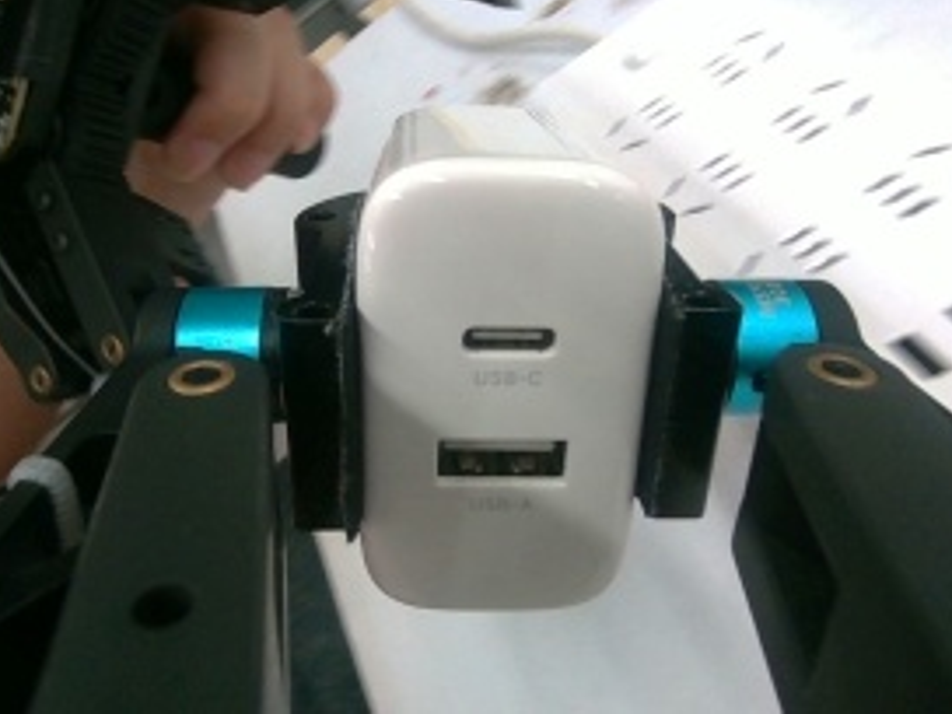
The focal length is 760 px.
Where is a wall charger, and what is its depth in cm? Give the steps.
Position in the image: (509, 390)
Opposite edges: (361, 357), (648, 361)
Span in the image = √((648 - 361)² + (361 - 357)²) = 287 px
True span ≈ 3.2 cm
Distance from the camera = focal length · true span / span in the image = 760 · 3.2 / 287 = 8.5 cm
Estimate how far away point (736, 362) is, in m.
0.084
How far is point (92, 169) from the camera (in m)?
0.163
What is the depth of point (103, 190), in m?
0.163
